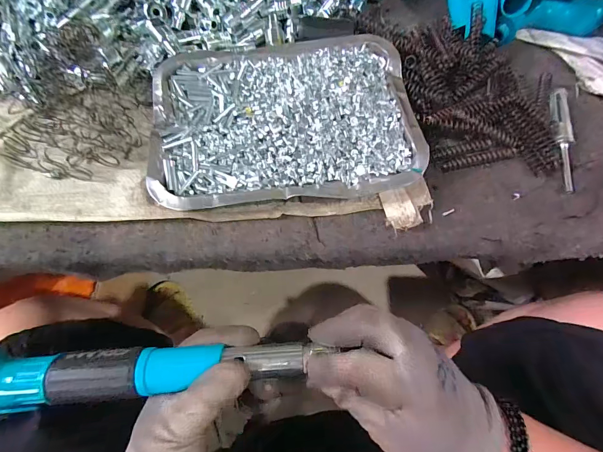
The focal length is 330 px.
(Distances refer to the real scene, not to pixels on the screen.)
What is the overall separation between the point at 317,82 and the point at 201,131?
122 mm

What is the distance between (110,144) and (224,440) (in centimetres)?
27.9

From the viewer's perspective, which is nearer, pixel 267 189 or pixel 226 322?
pixel 267 189

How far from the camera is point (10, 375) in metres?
0.225

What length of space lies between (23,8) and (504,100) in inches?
21.26

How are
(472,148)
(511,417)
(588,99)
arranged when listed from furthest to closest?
(588,99), (472,148), (511,417)

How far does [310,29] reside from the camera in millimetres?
384

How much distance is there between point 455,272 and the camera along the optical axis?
0.852m

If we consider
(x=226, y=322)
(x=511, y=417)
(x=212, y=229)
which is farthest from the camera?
(x=226, y=322)

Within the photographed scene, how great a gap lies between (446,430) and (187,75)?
0.378 metres

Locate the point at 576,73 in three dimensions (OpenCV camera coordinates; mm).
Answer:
(329, -182, 397)

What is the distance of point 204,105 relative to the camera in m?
0.331

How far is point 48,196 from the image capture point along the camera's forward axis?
0.305 metres

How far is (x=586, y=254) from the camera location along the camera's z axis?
1.024 feet

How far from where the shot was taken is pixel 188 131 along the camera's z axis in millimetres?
319

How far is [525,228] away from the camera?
30.3cm

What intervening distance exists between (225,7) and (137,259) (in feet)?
0.961

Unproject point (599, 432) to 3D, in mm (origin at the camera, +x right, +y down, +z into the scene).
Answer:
(280, 193, 311)

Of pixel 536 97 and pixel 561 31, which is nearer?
pixel 536 97

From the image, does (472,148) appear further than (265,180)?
Yes

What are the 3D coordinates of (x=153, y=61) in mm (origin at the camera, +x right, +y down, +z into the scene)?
(-162, -181, 364)

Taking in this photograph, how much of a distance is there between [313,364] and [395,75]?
295 mm

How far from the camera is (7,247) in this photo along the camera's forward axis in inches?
11.28
